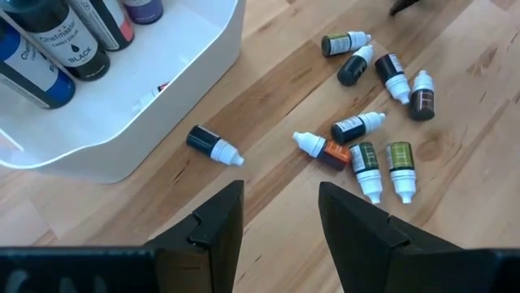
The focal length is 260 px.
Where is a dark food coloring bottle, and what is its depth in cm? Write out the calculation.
Position in the image: (323, 150)
Opposite edges: (293, 134), (348, 162)
Size in pixels = √((348 − 293)² + (162 − 134)²) = 62 px
Actual size ≈ 5.0 cm
Depth = focal length × actual size ÷ size in pixels = 260 × 5.0 ÷ 62 = 21.0 cm
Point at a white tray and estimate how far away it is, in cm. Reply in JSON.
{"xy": [100, 154], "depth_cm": 16.0}
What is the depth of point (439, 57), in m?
0.270
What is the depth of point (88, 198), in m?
0.206
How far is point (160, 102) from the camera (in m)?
0.179
